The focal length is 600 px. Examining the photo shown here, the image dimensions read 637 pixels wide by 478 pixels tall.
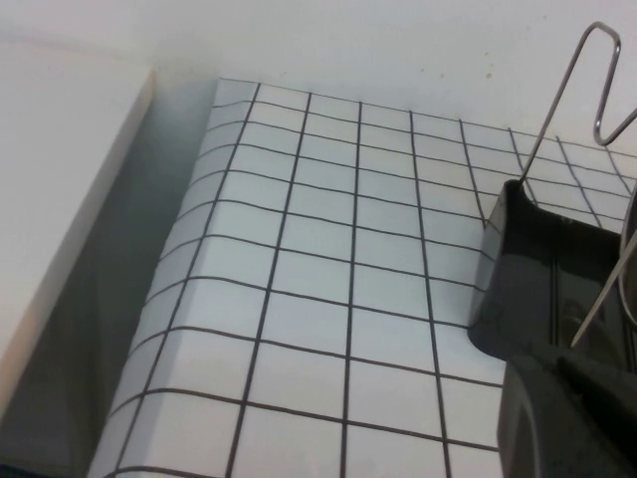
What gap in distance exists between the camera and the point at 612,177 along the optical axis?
1.943 ft

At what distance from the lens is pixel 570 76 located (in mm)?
608

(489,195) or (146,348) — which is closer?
(146,348)

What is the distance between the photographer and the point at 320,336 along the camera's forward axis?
1.164 ft

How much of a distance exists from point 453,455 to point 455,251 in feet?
0.591

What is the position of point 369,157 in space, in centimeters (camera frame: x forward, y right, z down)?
(54.6, 5.0, -8.1)

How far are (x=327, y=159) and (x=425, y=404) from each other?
0.869 feet

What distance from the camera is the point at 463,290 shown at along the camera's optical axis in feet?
1.356

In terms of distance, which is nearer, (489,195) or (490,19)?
(489,195)

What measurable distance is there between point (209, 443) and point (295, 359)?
0.230 ft

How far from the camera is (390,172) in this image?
53.0 cm

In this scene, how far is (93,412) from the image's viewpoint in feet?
3.015

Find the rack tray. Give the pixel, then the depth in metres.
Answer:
(542, 270), 0.447 metres

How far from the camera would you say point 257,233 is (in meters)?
0.426

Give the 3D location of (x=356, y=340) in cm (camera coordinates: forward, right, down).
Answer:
(35.8, 2.5, 5.5)

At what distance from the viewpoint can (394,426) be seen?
0.313 metres

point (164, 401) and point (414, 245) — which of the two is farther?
point (414, 245)

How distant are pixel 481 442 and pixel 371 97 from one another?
418 millimetres
